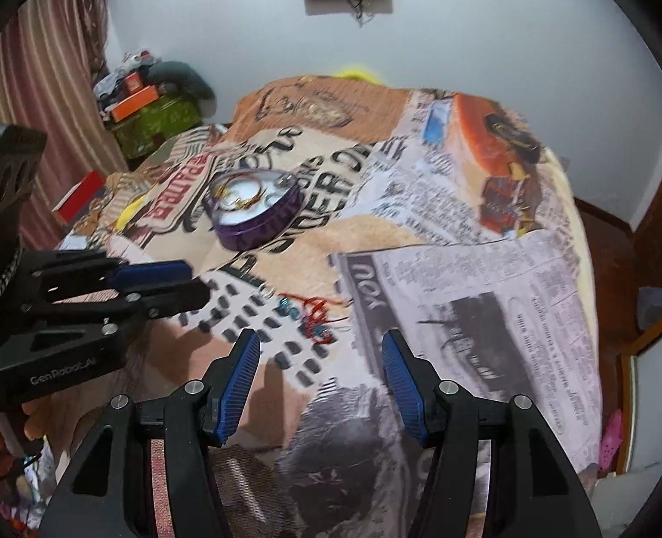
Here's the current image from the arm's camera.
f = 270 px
A string stretched from pixel <243, 178> to pixel <169, 258> would measure 13 cm.
Pixel <386, 312> has a depth from the camera of 17 cm.
The range from the camera to pixel <464, 143> is 47 cm.
